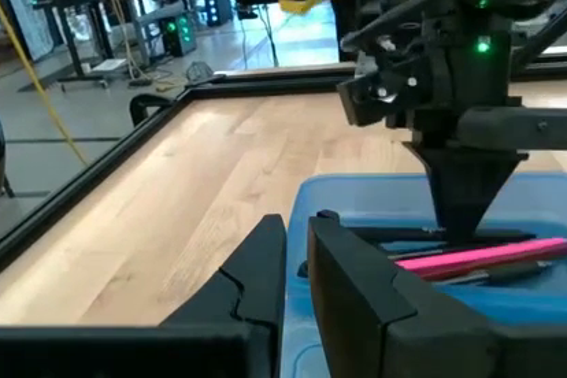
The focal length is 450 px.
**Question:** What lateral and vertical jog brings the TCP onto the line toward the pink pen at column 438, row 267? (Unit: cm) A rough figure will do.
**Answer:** 12 cm right, 12 cm down

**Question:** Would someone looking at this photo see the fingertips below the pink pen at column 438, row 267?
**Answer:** no

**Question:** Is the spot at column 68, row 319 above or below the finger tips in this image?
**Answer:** below

